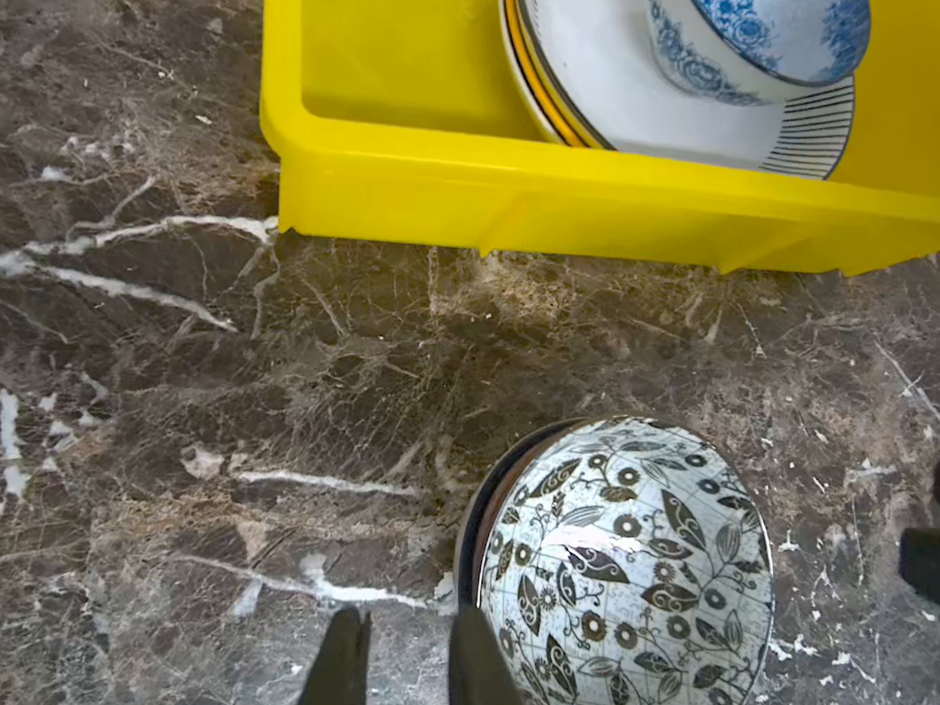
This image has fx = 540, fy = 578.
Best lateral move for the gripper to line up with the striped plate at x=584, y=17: right.
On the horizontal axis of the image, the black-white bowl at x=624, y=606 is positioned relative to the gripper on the right.
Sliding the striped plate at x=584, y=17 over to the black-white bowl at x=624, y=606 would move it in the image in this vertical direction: down.
